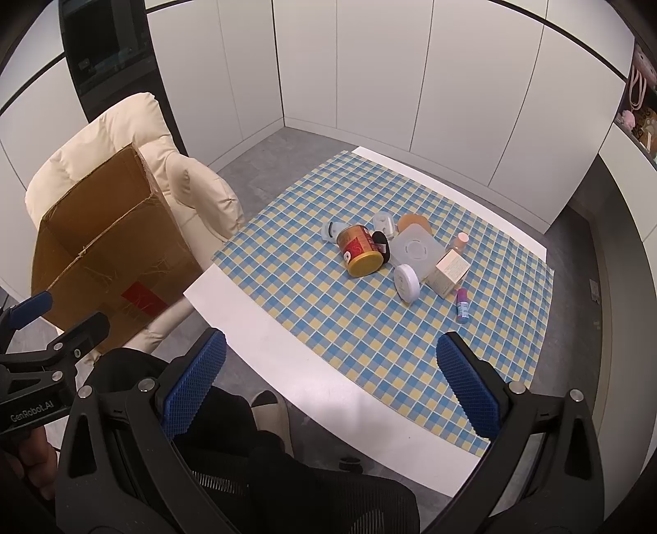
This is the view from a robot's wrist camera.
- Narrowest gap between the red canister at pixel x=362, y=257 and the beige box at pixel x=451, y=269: 7.5 cm
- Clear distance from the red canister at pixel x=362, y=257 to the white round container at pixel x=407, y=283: 2.4 cm
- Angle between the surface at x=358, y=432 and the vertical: 90°
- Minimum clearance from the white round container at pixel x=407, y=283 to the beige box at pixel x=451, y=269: 3.6 cm
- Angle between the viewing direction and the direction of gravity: 32°
